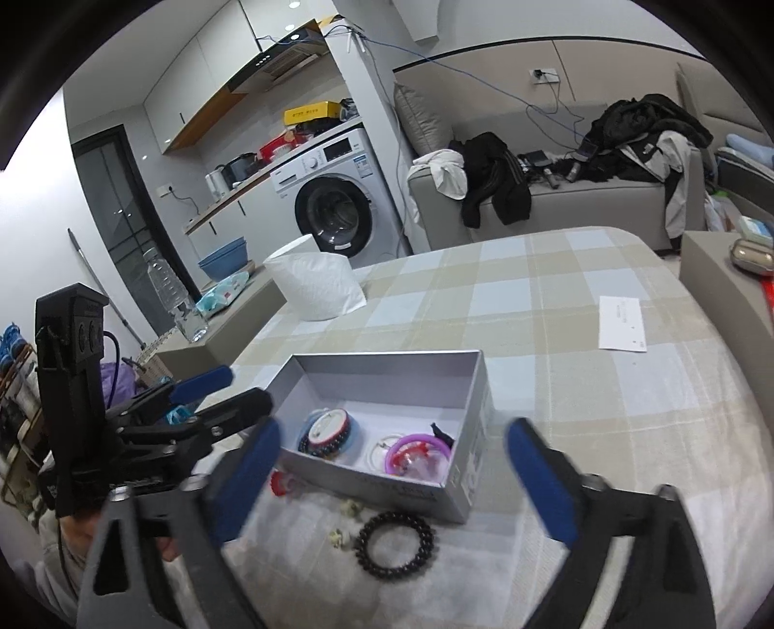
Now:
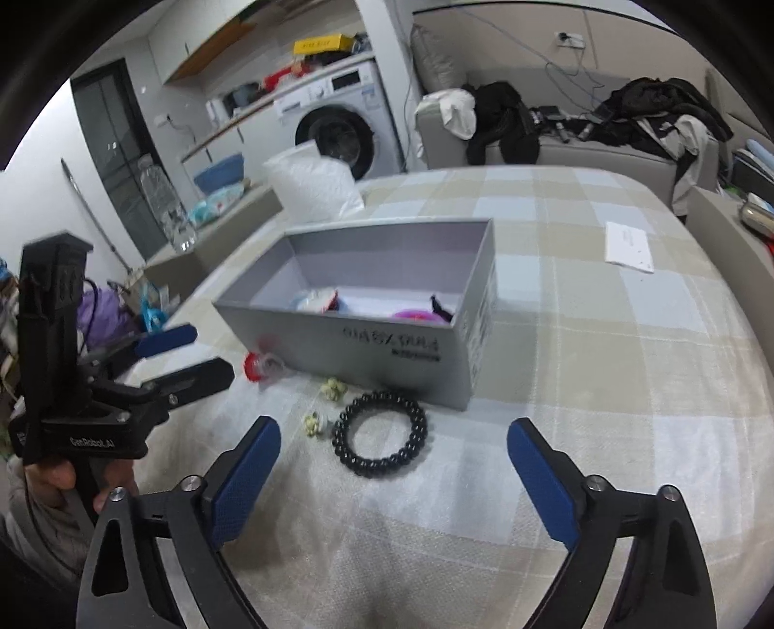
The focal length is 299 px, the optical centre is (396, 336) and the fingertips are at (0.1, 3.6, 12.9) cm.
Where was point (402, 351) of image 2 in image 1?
[406, 493]
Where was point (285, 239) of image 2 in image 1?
[293, 360]
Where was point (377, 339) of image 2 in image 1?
[384, 485]
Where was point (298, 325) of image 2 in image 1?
[316, 462]
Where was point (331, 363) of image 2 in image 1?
[348, 487]
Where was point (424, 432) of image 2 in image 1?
[430, 545]
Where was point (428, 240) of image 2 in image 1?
[427, 367]
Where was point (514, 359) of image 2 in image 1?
[509, 473]
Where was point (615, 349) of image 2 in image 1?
[603, 449]
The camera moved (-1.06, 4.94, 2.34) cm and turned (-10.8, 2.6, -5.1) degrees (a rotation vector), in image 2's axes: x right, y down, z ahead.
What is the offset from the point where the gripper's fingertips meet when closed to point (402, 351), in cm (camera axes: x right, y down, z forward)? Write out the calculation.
Same point in image 1: (406, 493)
Lens distortion: too large to triangulate
Depth by eye ≈ 13.5 cm
Right of the camera = (x - centre x) × depth / focal length = (402 - 396) × 13.5 / 299 = 0.3 cm
Down from the camera = (y - centre y) × depth / focal length = (351 - 336) × 13.5 / 299 = 0.7 cm
Offset = (right, down, depth) - fingertips = (0.3, 0.7, 13.5) - (0.1, 3.6, 12.9) = (0.2, -2.9, 0.6) cm
If I closed now, would that point be between the fingertips? no
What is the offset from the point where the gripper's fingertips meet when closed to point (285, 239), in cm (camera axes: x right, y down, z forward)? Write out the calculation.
Same point in image 1: (293, 360)
Lens distortion: too large to triangulate
Depth by eye ≈ 24.6 cm
Right of the camera ≈ -10.0 cm
Down from the camera ≈ -8.7 cm
Offset = (right, down, depth) - fingertips = (-10.0, -8.7, 24.6) - (0.1, 3.6, 12.9) = (-10.1, -12.3, 11.7) cm
If I closed now, would that point be between the fingertips? no
